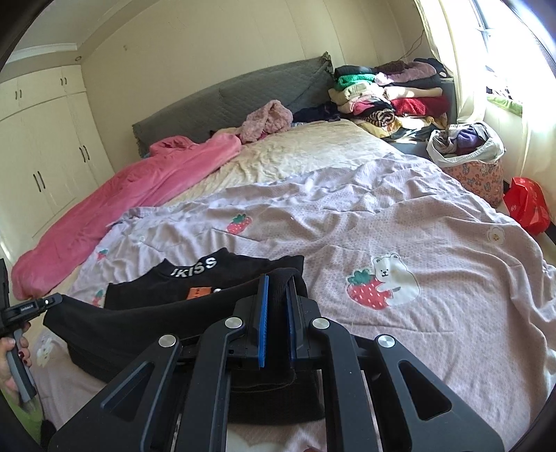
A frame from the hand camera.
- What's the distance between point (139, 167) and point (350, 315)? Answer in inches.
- About 47.4 inches.
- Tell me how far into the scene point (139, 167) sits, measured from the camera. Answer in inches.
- About 38.0 inches.
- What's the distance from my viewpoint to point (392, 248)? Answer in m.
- About 0.275 metres.
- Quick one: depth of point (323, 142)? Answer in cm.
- About 94.0 centimetres.
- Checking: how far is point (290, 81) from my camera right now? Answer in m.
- About 1.588 metres.
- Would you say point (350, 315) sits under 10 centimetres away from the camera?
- No.
